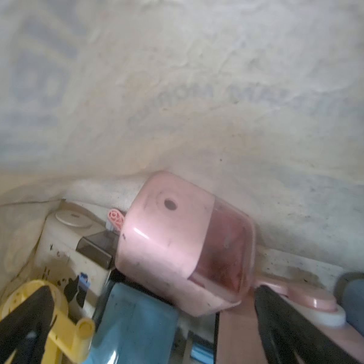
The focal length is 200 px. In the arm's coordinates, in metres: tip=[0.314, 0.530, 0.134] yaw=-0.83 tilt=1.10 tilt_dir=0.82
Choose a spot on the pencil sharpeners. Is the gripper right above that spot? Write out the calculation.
Pencil sharpeners: at (184, 249)
Where the gripper would land: (165, 310)
Offset right in the picture ≈ 0.015 m
Offset up in the picture ≈ 0.023 m
Picture right, in the arm's axes = (cos(yaw), sin(yaw)) = (cos(-0.83), sin(-0.83)) = (0.675, -0.738)
Picture up, in the arm's axes = (-sin(yaw), cos(yaw)) = (0.738, 0.675)
Move = offset right × picture right + offset up × picture up = 0.015 × (0.675, -0.738) + 0.023 × (0.738, 0.675) = (0.027, 0.004) m
New position = tip + move = (0.314, 0.530) + (0.027, 0.004) = (0.341, 0.534) m
Length of the move = √(0.027² + 0.004²) = 0.027 m
Lined up (within 0.02 m)? 0.027 ≥ 0.02, so no
